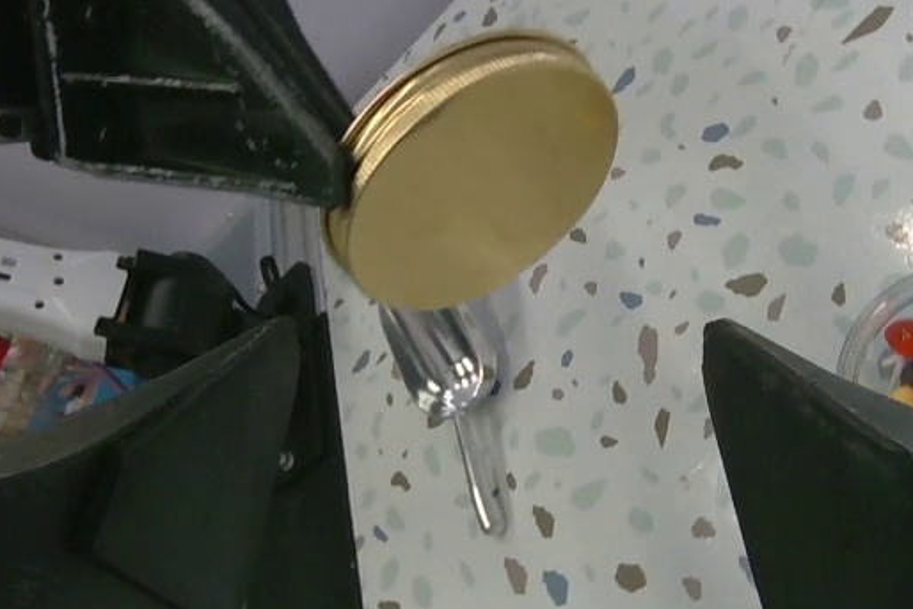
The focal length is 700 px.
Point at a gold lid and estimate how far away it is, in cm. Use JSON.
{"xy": [484, 151], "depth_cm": 16.2}
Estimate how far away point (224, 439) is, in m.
0.111
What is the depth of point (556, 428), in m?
0.378
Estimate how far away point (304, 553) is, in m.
0.468
